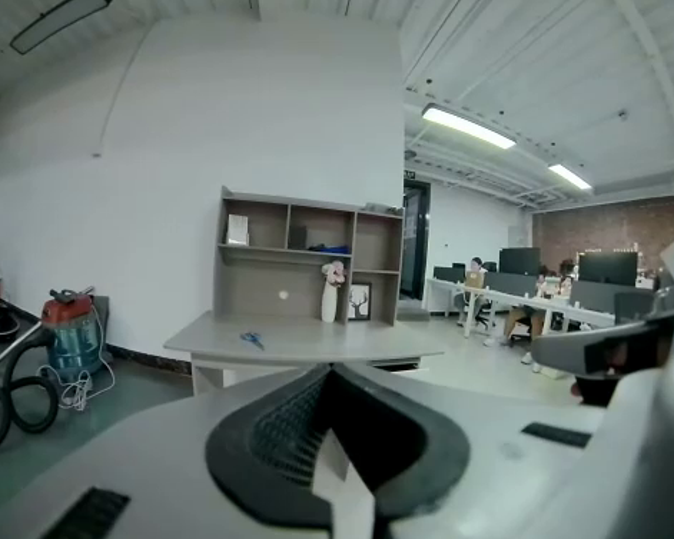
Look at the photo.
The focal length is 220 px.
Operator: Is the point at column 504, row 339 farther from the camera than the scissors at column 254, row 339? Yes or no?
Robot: Yes
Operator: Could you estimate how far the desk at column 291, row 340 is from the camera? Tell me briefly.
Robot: 0.79 m from the camera.
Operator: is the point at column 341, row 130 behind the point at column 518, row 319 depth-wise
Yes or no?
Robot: No
